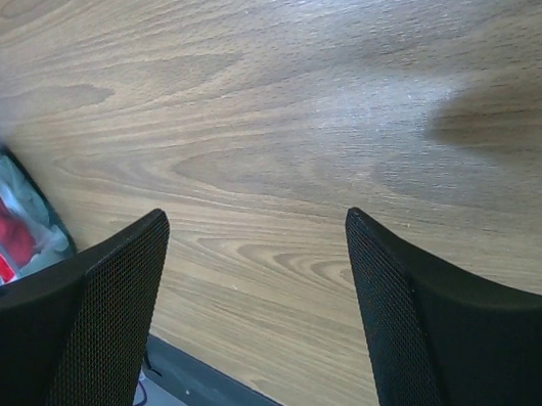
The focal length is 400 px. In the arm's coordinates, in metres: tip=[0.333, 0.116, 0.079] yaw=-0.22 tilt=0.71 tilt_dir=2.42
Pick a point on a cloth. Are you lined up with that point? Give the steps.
Cloth: at (7, 227)
Going straight down, the gripper lands at: (340, 144)
Gap right in the image ≈ -0.392 m
Gap up in the image ≈ -0.213 m
Image right, in the arm's axes = (cos(yaw), sin(yaw)) = (cos(-0.22), sin(-0.22)) = (0.976, -0.218)
Image up, in the arm's axes = (-sin(yaw), cos(yaw)) = (0.218, 0.976)
Move = gap right * image right + gap up * image up = -0.392 * (0.976, -0.218) + (-0.213) * (0.218, 0.976) = (-0.429, -0.122) m
Goal = tip + move = (0.333, 0.116) + (-0.429, -0.122) = (-0.096, -0.006) m
Length of the move = sqrt((-0.429)^2 + (-0.122)^2) = 0.446 m
Lined up (within 0.02 m)? 0.446 >= 0.02, so no
